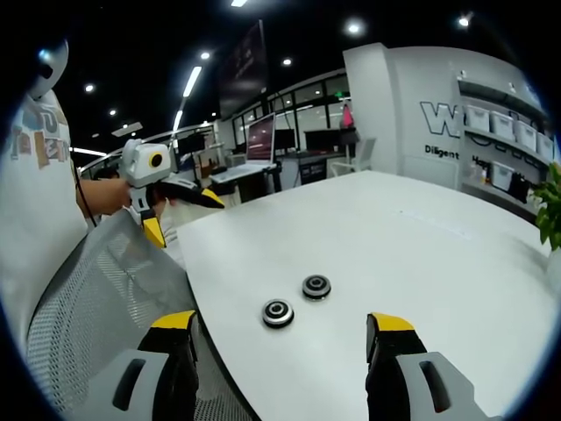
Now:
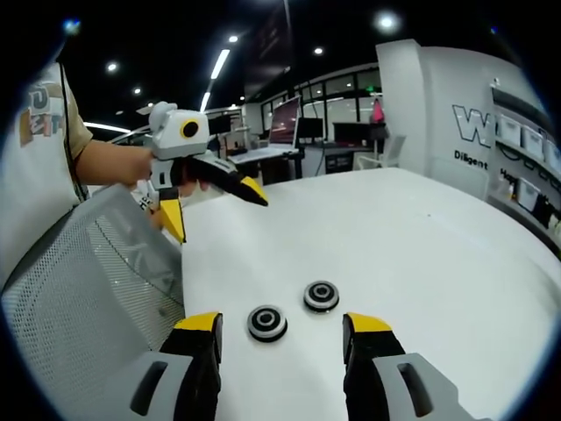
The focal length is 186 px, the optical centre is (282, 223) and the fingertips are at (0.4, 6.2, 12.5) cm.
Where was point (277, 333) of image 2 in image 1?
[286, 320]
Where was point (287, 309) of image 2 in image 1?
[290, 299]
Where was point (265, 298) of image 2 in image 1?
[270, 294]
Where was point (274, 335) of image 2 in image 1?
[284, 321]
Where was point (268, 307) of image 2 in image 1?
[277, 300]
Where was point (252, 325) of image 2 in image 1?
[265, 315]
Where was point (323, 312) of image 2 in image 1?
[319, 299]
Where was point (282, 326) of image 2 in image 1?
[290, 314]
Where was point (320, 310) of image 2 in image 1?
[316, 297]
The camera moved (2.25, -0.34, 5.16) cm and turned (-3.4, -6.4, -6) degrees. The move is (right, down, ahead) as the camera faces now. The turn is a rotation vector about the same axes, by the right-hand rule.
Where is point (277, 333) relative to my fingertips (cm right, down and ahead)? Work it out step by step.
Match in image 1: (286, 320)
Lens distortion: too large to triangulate
Depth by eye ≈ 16.5 cm
Right of the camera ≈ -0.5 cm
Down from the camera ≈ 11.2 cm
Offset = (right, down, depth) - fingertips = (-0.5, 11.2, 16.5) - (0.4, 6.2, 12.5) = (-0.9, 5.0, 4.0) cm
Between the fingers? no
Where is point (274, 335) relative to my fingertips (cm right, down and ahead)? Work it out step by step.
Match in image 1: (284, 321)
Lens distortion: too large to triangulate
Depth by eye ≈ 16.4 cm
Right of the camera ≈ -0.8 cm
Down from the camera ≈ 11.4 cm
Offset = (right, down, depth) - fingertips = (-0.8, 11.4, 16.4) - (0.4, 6.2, 12.5) = (-1.2, 5.2, 3.9) cm
Between the fingers? no
